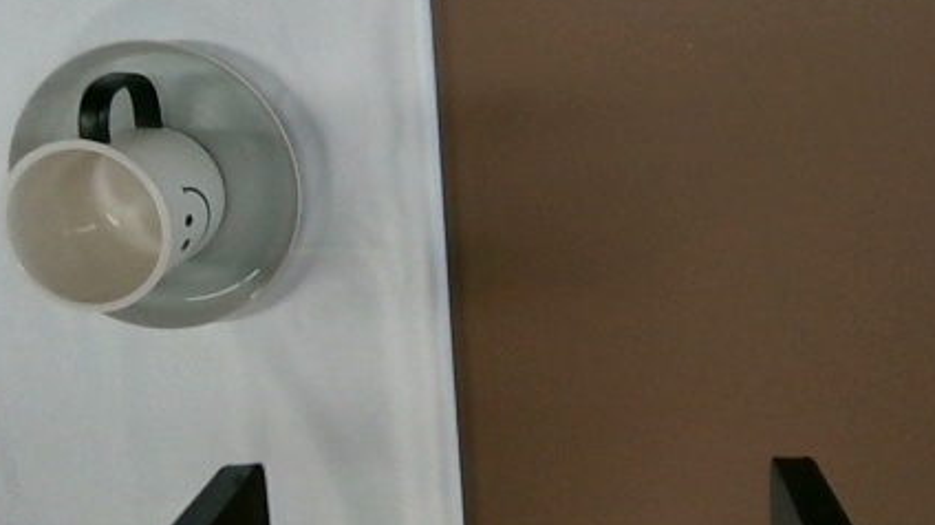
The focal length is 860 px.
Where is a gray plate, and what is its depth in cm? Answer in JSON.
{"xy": [210, 104], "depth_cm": 52.5}
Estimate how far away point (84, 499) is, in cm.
59.5
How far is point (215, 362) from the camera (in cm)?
56.9
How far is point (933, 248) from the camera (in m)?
0.536
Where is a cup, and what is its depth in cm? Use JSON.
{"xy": [109, 210], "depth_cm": 54.3}
